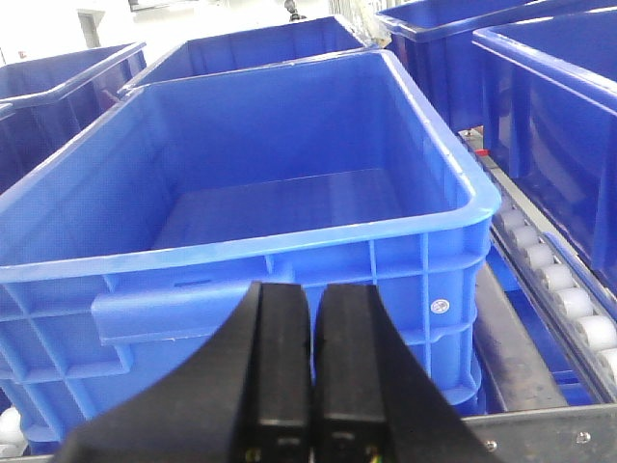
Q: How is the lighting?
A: Bright, with an overexposed background
Q: Compute the depth of the large empty blue crate located at <289, 241> in camera coordinates. Use cm. Round it. Just the number.
A: 23
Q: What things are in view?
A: Several blue crates, a metal frame, rows of whitish rollers and a dark gripper are in view.
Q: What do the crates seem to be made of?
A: Hard plastic
